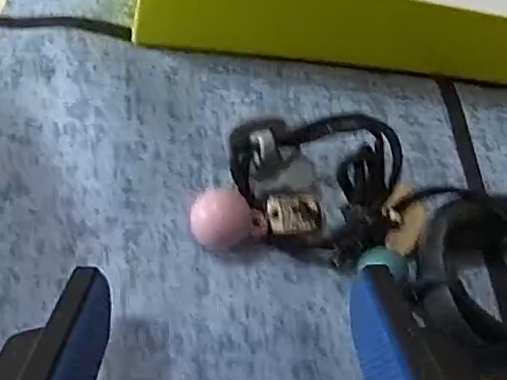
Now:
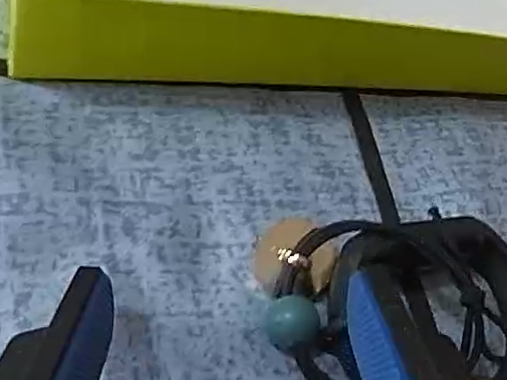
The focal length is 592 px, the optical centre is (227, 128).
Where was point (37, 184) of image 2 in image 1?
[155, 136]
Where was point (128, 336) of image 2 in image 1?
[227, 276]
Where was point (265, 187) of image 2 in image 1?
hidden
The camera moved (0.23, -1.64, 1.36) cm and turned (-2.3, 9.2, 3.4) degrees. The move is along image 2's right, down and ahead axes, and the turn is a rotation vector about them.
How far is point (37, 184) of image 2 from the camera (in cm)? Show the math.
In image 1: (155, 136)
Lens distortion: too large to triangulate
Estimated depth ≈ 14.2 cm
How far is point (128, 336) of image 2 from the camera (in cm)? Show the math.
In image 1: (227, 276)
Lens distortion: too large to triangulate
Estimated depth ≈ 12.8 cm
